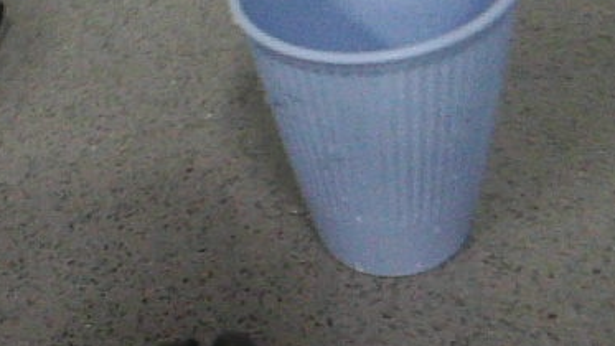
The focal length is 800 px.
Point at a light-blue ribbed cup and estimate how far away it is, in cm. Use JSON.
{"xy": [375, 7], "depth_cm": 27.5}
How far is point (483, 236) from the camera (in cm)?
28.8
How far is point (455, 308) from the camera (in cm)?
27.0
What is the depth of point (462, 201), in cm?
26.0
